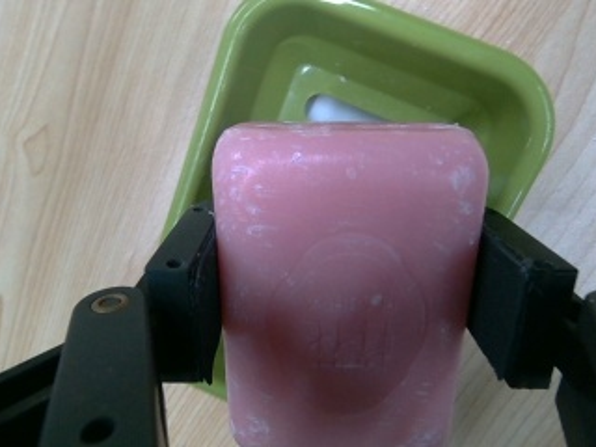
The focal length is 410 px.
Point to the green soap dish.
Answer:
[518, 103]

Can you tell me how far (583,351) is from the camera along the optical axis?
6.4 centimetres

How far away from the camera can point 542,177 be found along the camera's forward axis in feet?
0.446

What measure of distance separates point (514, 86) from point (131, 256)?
0.149 m

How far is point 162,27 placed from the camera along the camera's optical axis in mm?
145

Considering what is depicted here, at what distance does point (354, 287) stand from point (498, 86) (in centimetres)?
7.2

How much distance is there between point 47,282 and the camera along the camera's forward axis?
0.177 metres

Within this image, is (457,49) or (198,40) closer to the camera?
(457,49)

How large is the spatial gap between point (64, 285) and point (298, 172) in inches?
6.03

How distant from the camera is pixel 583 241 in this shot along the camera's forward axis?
139 millimetres

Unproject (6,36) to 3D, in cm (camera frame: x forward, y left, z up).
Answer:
(15.5, 11.2, 7.2)

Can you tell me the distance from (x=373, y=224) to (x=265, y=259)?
0.020 meters

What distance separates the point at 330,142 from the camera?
0.070 metres

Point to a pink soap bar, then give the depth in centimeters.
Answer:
(349, 280), 7.2 centimeters

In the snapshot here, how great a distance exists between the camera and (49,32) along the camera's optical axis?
152 millimetres

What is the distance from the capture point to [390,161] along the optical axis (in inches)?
2.71

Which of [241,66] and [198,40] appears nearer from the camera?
[241,66]

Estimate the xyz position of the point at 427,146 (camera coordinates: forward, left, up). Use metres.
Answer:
(0.070, -0.022, 0.013)

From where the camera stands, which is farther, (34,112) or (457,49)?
(34,112)
